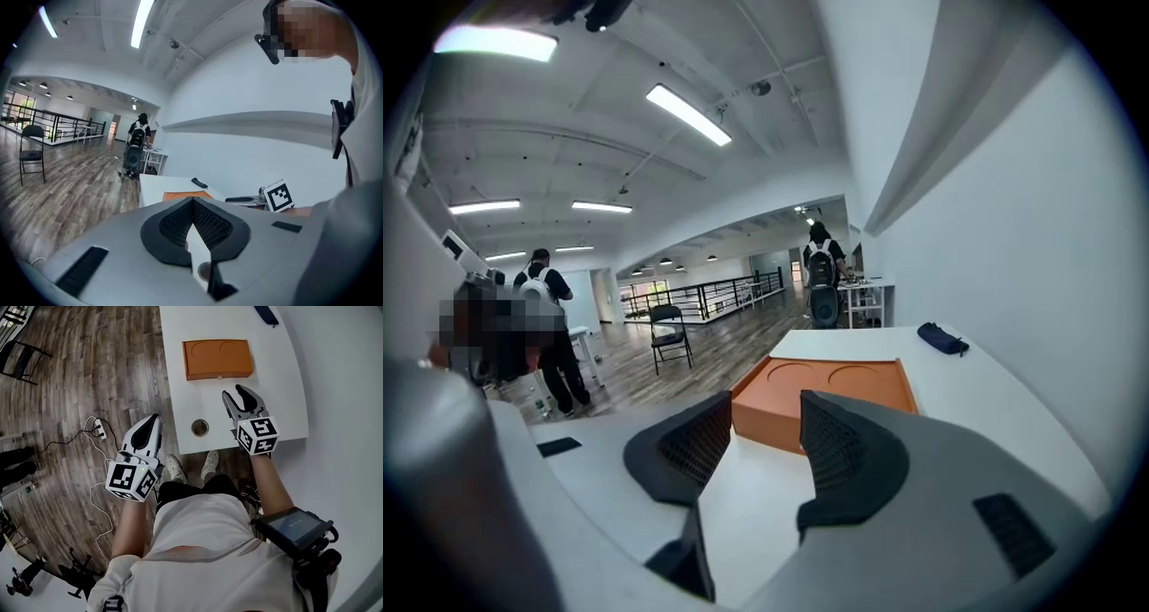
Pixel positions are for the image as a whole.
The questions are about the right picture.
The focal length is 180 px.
what depth is the surface at [689, 146] at
Use feet. Answer in a sentence. From where the picture was taken, the surface at [689, 146] is about 7.6 ft away.
Who is nearer to the camera, the surface at [612, 374] or the box at pixel [778, 403]? Answer in a sentence. Checking the surface at [612, 374] against the box at pixel [778, 403], the one with less depth is the box at pixel [778, 403].
At what distance from the camera does the surface at [613, 394] appear, in feet? Answer in a sentence. The z-distance from the camera to the surface at [613, 394] is 5.1 ft.
Depth of the surface at [753, 260] from the viewer, in feet? Answer in a sentence. Along the camera's viewing axis, the surface at [753, 260] is 16.1 ft out.
the surface at [907, 264] or the surface at [708, 300] nearer to camera
Answer in a sentence. Of the surface at [907, 264] and the surface at [708, 300], nearest the camera position is the surface at [907, 264].
Could you estimate how far the surface at [706, 252] is from the camera, in feet? Answer in a sentence. The surface at [706, 252] has a depth from the camera of 16.5 ft.
Estimate the distance that separates the surface at [689, 146] and the box at pixel [778, 403]. Use feet. Answer in a sentence. The direct distance between the surface at [689, 146] and the box at pixel [778, 403] works out to 12.2 ft.
